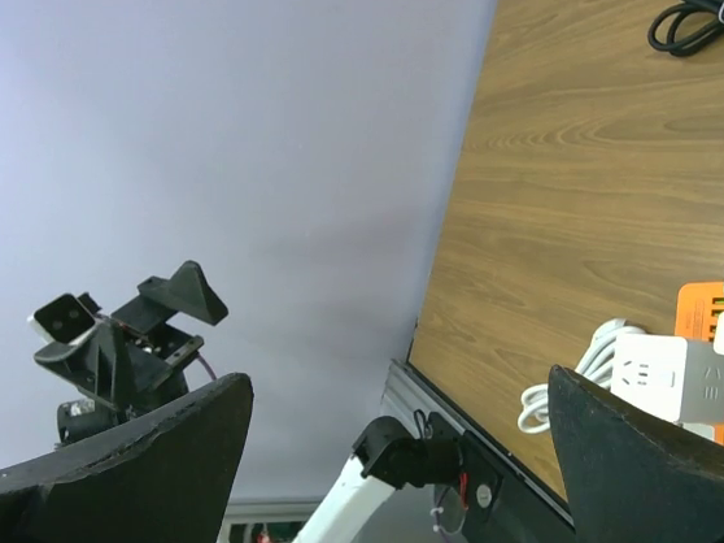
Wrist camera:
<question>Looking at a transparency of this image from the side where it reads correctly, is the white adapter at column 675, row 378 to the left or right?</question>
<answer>Right</answer>
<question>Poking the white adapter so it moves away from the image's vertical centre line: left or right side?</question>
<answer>Left</answer>
